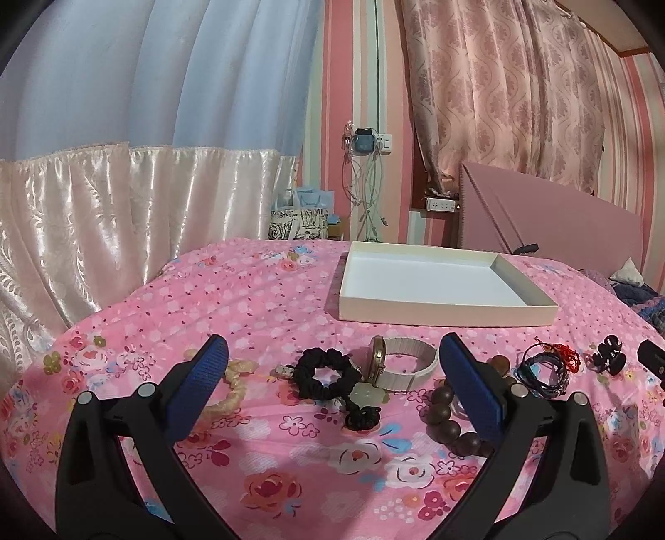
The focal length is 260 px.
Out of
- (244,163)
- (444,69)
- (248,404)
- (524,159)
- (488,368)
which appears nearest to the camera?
(488,368)

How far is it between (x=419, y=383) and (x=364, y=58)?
1.344 meters

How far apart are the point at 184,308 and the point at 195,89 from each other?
454 mm

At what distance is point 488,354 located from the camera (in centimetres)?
23.6

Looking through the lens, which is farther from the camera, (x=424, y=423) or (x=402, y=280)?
(x=402, y=280)

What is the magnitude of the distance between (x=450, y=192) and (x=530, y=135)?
23.64 inches

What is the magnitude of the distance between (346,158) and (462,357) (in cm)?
119.5

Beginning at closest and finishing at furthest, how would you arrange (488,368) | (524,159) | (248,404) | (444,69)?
(488,368)
(248,404)
(444,69)
(524,159)

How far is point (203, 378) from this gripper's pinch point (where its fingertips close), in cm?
7.0

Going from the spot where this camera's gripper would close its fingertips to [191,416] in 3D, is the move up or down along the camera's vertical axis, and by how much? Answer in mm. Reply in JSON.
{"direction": "down", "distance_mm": 17}

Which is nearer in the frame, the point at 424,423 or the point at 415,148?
the point at 424,423

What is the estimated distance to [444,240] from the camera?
122.0cm

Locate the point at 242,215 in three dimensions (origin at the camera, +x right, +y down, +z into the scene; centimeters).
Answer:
(-24.6, -13.8, 67.4)

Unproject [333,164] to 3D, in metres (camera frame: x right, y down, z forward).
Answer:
(0.007, -0.481, 1.166)

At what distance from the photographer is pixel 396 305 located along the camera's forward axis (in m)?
0.292

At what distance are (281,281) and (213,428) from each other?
0.261 m

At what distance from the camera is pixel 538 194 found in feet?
3.263

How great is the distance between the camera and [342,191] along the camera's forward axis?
120.4 cm

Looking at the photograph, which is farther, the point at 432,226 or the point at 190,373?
the point at 432,226

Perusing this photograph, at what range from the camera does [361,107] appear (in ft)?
3.437

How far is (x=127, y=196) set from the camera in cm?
28.3

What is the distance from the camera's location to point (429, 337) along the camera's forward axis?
27.4 cm

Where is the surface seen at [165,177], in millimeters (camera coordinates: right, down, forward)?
(-298, -158, 371)

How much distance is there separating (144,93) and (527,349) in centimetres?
65.3

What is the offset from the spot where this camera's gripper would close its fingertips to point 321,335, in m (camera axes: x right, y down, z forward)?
(-0.012, 0.043, 0.149)

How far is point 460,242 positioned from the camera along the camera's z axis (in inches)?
42.39

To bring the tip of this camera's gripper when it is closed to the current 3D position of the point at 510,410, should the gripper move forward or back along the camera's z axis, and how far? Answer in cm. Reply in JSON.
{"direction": "back", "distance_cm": 7.7}
